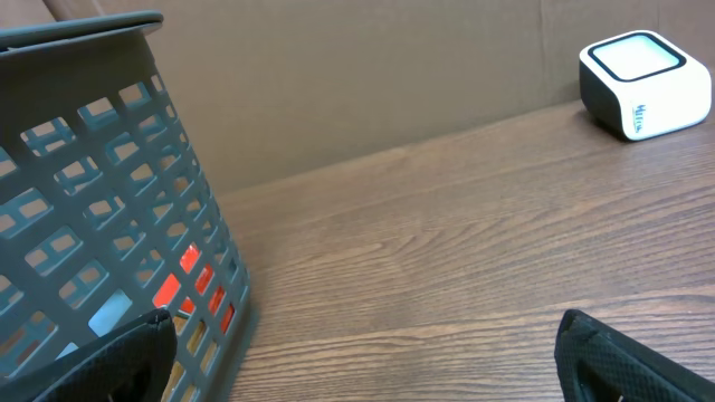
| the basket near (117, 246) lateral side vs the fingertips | left |
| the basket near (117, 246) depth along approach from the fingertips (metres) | 0.103 |
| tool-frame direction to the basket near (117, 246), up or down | down |
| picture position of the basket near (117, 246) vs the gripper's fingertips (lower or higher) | higher |
